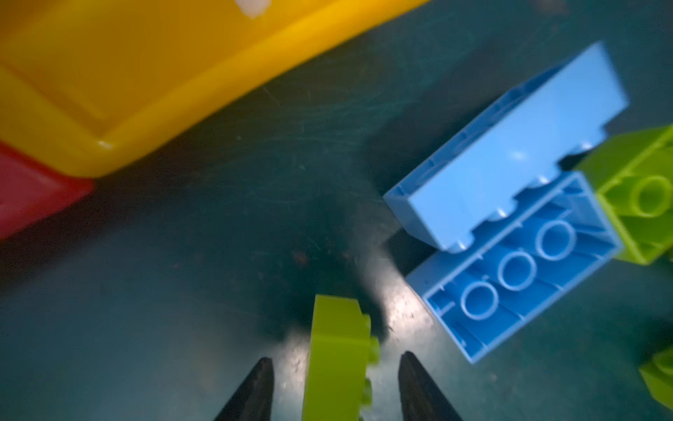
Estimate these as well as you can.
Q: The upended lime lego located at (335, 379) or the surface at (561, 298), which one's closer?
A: The upended lime lego located at (335, 379)
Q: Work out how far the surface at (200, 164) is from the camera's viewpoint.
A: ~96 mm
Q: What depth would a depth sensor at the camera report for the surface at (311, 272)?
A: ~104 mm
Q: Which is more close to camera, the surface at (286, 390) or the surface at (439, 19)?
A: The surface at (439, 19)
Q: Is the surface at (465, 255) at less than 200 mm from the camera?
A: Yes
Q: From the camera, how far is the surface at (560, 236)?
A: ~86 mm
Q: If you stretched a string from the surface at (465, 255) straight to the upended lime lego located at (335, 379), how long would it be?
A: ~60 mm
